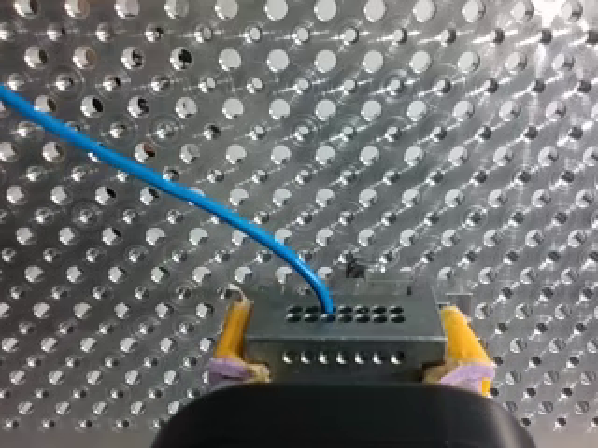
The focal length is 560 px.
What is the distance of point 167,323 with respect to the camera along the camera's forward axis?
11.38 inches

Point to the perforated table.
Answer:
(548,140)

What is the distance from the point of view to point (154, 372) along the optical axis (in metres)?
0.30

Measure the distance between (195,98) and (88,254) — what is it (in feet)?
0.31

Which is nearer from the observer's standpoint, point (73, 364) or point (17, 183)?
point (17, 183)

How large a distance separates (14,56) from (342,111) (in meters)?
0.14

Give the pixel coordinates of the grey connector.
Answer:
(342, 327)

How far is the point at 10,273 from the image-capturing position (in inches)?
11.13

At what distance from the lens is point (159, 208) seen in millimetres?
267

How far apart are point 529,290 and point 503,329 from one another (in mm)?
26

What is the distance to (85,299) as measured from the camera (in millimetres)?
286

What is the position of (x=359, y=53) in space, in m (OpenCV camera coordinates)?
(0.026, -0.072, 0.238)

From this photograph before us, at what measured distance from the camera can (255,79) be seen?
0.24 m

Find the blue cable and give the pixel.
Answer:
(126, 168)

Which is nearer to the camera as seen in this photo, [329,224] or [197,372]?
[329,224]

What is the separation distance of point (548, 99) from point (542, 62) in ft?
0.05

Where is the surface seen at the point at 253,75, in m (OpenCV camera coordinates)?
(-0.019, -0.063, 0.243)

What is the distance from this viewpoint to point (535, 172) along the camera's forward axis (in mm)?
252

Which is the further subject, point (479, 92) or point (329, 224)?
point (329, 224)

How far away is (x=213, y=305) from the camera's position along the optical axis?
0.28 m
